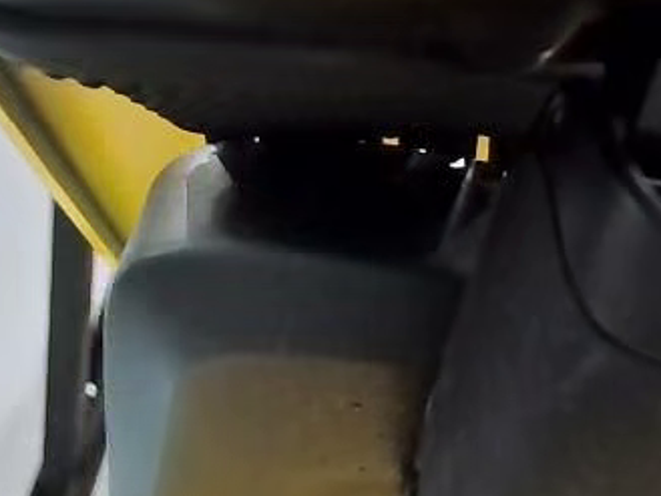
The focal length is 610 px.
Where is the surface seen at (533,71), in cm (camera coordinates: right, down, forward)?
(2.1, -1.8, 6.0)

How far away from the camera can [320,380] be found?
0.283 ft

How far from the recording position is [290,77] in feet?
0.20

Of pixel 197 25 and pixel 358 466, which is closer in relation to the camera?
pixel 197 25

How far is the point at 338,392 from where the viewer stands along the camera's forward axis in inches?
3.42

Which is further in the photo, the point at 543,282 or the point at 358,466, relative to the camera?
the point at 358,466

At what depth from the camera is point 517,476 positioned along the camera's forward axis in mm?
74

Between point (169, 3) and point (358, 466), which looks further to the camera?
point (358, 466)

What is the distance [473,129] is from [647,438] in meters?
0.04

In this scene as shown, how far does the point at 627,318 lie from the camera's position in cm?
6.0

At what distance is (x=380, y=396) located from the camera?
3.41 inches

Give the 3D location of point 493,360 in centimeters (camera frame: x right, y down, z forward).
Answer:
(2.0, 1.4, 7.3)

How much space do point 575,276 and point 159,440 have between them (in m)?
0.07

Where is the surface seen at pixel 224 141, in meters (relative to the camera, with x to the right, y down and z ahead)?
(-0.016, -0.016, 0.095)

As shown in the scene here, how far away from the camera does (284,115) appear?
0.07 m

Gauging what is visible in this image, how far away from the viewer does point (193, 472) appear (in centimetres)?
9.6

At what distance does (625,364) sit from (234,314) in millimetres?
50

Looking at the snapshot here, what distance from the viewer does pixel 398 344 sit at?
83mm

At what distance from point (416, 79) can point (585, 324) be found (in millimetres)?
32

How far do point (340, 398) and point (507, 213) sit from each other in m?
0.04
